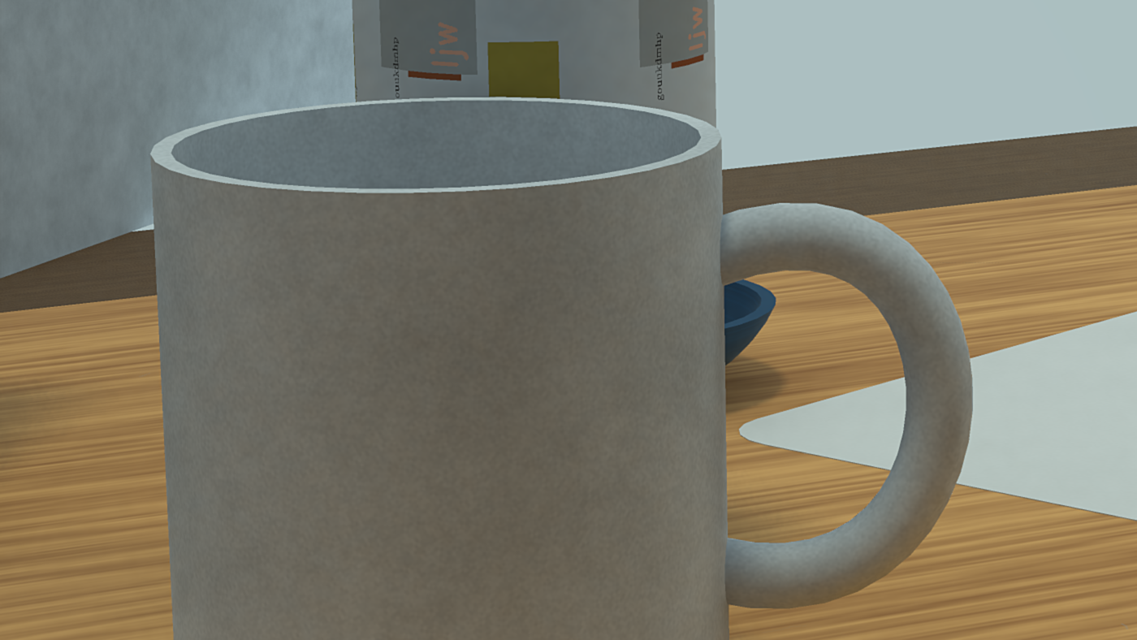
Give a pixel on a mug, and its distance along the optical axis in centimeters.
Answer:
[495, 375], 52.0 centimeters

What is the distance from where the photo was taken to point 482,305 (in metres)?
0.517

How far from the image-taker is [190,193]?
53.1cm

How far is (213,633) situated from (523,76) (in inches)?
4.30

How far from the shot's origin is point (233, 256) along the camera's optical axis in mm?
526

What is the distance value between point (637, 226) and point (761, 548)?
63mm

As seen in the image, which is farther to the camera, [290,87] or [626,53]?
[290,87]

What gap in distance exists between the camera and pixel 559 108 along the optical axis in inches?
23.15

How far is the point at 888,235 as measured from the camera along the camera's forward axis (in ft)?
1.810

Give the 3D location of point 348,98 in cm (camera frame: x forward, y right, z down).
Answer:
(586.8, -34.4, -34.5)

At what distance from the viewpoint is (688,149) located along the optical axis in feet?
1.856

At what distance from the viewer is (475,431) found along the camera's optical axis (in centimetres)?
52.1

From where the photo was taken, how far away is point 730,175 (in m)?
5.620

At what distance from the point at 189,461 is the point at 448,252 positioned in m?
0.056

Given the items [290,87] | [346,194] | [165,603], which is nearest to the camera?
[346,194]

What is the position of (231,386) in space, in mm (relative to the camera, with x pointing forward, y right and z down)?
(531, -48, 9)

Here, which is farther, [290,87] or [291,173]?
[290,87]

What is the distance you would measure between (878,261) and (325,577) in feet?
0.307
